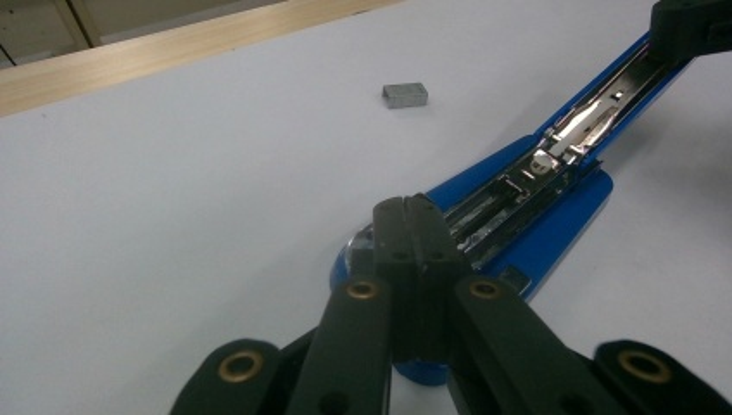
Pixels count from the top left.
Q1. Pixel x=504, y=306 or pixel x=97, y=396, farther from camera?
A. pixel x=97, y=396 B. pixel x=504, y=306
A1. A. pixel x=97, y=396

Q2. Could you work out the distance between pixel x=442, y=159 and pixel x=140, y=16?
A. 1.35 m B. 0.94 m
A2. A. 1.35 m

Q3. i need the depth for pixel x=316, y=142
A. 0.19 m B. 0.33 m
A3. A. 0.19 m

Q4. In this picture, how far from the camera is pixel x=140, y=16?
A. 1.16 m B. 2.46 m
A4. A. 1.16 m

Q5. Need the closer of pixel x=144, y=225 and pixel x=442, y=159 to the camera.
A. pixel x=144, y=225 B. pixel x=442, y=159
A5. A. pixel x=144, y=225

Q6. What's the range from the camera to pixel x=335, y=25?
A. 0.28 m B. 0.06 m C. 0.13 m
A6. A. 0.28 m

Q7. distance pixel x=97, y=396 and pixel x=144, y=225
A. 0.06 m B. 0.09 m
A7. A. 0.06 m

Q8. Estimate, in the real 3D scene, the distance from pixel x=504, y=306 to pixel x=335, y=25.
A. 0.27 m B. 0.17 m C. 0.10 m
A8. A. 0.27 m

